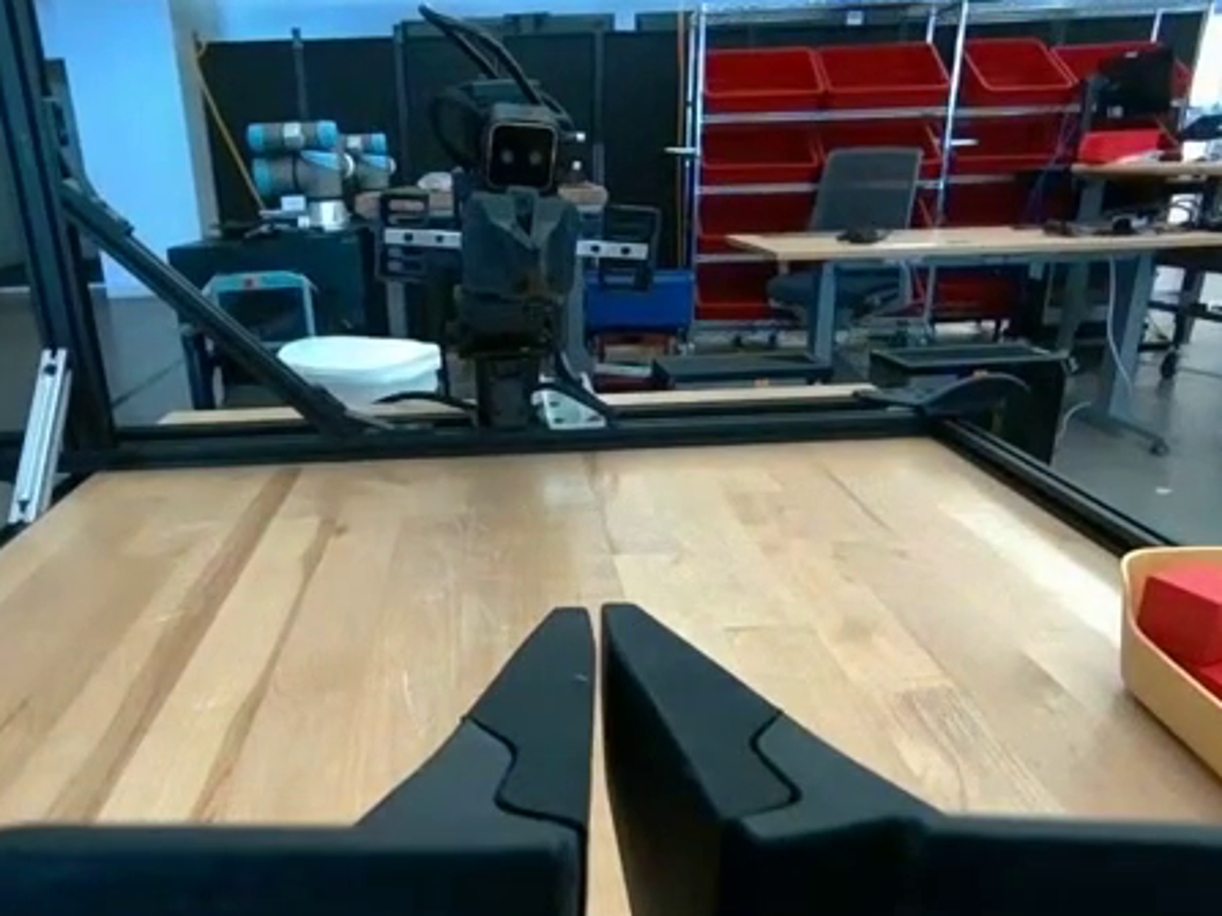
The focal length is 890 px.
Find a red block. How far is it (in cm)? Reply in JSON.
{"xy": [1201, 608], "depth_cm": 36.0}
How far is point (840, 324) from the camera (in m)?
3.583
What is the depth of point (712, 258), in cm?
398.1
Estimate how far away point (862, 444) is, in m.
0.751
